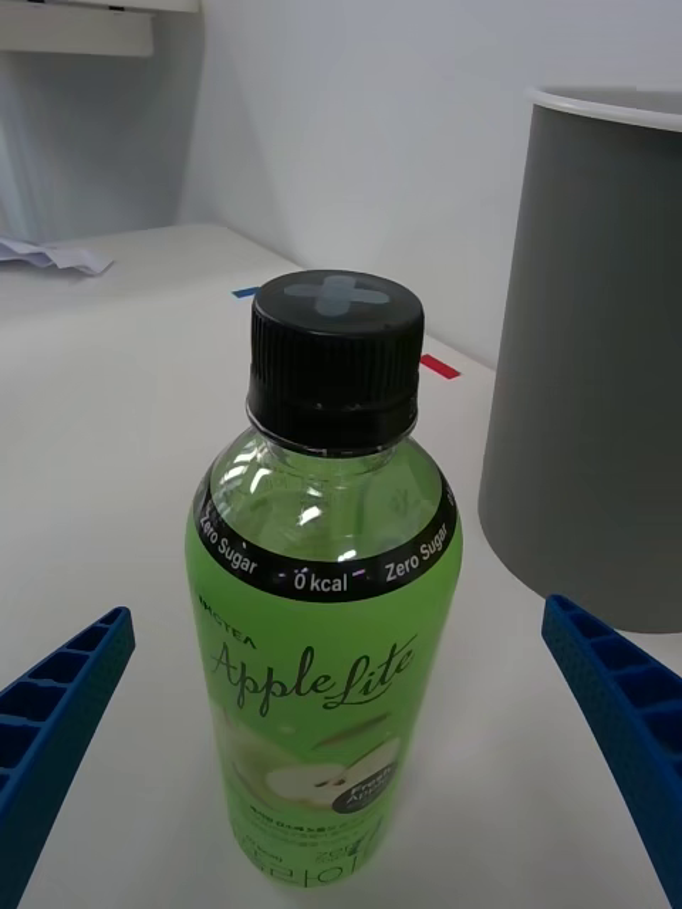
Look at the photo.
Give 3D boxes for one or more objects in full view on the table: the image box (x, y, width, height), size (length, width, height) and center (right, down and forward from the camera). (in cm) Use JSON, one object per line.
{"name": "green plastic bottle", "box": [186, 271, 276, 617], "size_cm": [5.3, 4.1, 20.7], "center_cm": [-0.6, 6.3, 14.8]}

